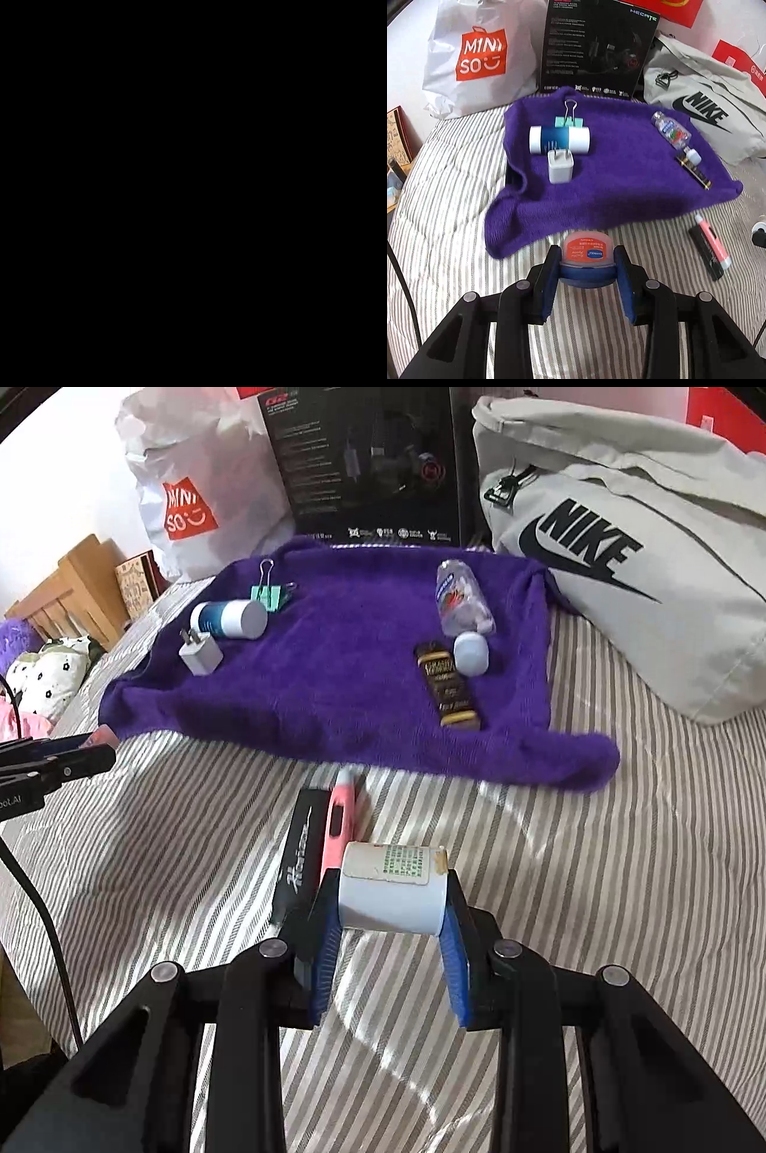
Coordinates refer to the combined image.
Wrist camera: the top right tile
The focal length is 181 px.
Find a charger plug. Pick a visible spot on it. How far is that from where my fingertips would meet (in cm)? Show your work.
Where the fingertips would meet: at (586, 251), depth ≈ 13.1 cm
Charger plug: at (560, 166), depth ≈ 18.9 cm
Forward = object depth − fingertip depth = 18.9 − 13.1 = 5.8 cm
Right of the fingertips ≈ -2.8 cm
Down from the fingertips ≈ -7.5 cm
Straight-line distance = √(forward² + right² + down²) = √(5.8² + (-2.8)² + (-7.5)²) = 9.9 cm
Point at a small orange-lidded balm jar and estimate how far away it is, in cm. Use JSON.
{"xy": [587, 255], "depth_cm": 10.6}
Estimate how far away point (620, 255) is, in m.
0.104
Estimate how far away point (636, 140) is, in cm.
27.7
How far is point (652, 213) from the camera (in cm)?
19.5
